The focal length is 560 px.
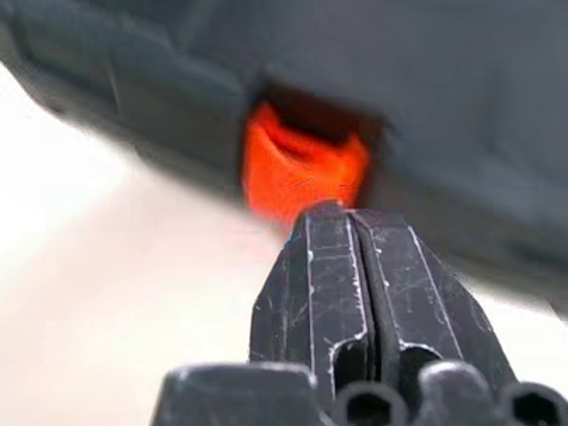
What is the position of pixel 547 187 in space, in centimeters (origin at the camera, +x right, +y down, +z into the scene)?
(6.4, -0.6, 13.1)

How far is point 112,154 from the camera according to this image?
19.5cm

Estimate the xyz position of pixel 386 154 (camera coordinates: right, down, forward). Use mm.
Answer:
(25, -14, 135)

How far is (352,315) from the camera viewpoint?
0.215 feet

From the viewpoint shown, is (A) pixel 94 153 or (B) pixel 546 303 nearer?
(B) pixel 546 303

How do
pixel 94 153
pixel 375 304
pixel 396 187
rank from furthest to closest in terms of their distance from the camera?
pixel 94 153, pixel 396 187, pixel 375 304

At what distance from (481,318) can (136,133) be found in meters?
0.125

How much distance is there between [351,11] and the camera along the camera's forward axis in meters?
0.153

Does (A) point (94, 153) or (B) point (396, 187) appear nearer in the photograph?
(B) point (396, 187)

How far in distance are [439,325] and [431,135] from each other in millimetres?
80

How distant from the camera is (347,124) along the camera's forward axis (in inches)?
5.53

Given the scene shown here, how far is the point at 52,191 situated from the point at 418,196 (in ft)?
0.402

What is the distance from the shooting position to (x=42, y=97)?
0.600 feet

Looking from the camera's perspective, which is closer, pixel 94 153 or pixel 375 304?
pixel 375 304

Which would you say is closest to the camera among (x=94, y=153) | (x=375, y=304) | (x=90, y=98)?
(x=375, y=304)

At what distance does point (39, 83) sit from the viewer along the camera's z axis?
0.569ft

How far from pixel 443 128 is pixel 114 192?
11.1 cm

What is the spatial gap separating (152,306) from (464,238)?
0.095 meters

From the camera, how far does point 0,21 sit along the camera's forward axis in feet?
0.519

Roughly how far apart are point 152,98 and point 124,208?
49 mm

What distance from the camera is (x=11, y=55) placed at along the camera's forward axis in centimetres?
16.9

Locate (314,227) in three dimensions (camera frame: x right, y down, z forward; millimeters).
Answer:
(5, 2, 81)

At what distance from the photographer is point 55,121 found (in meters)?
0.201
